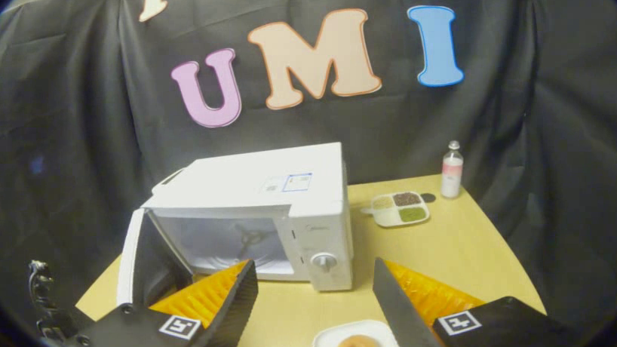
### At what distance from the camera does the wooden table at pixel (472,255) appear?
[A] 29.6 centimetres
[B] 42.3 centimetres
B

### distance camera the small bottle at pixel (451,169)
[A] 58.2 centimetres
[B] 239.6 centimetres
[C] 118.1 centimetres
A

### Which of the white microwave at pixel (283,203) or pixel (170,161) is the shorter distance from the camera?
[A] pixel (170,161)
[B] the white microwave at pixel (283,203)
B

### Quick one: pixel (227,249) or pixel (203,132), which is farther out from the camera?
[A] pixel (203,132)
[B] pixel (227,249)
A

### Estimate depth: pixel (365,149).
[A] 158.5 centimetres
[B] 75.5 centimetres
B

### I'd like to know the distance between the wooden table at pixel (472,255) and the white microwave at pixel (283,203).
[A] 44.3 centimetres
[B] 23.1 centimetres
A

### camera to pixel (511,196) distance pls
[A] 146.7 centimetres
[B] 69.6 centimetres
[C] 33.0 centimetres
[D] 15.6 centimetres
B

### So how far away from us is pixel (476,137) in this picture?
[A] 47.1 centimetres
[B] 33.4 centimetres
[C] 66.4 centimetres
[D] 23.6 centimetres
C

